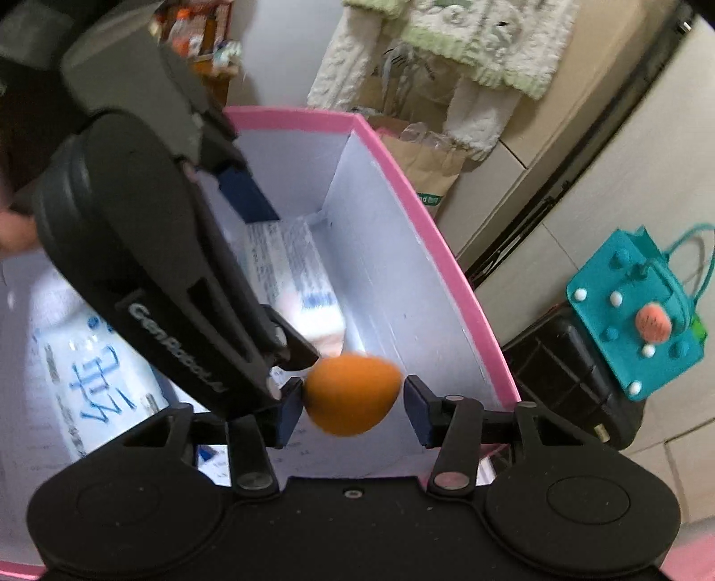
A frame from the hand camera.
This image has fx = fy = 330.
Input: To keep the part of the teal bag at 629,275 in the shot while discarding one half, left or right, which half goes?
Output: Left
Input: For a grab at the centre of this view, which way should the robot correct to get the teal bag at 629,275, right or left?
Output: Right
